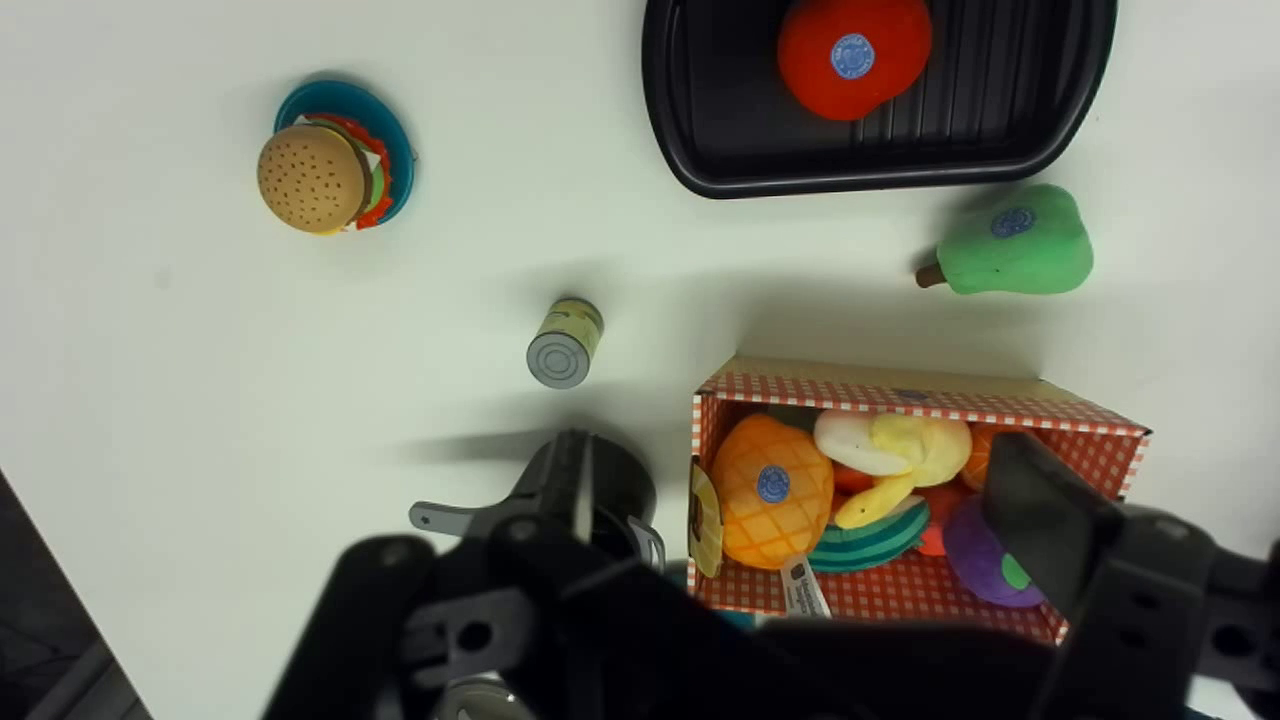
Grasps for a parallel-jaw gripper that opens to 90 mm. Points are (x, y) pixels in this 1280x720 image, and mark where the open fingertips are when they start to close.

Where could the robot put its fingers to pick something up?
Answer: [[996, 301], [1005, 180]]

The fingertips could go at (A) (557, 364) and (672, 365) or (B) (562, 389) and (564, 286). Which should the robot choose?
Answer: B

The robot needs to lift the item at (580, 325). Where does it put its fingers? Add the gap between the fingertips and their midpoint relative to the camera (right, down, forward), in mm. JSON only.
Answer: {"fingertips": [[524, 322], [608, 357]], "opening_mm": 64, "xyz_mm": [-54, -15, 513]}

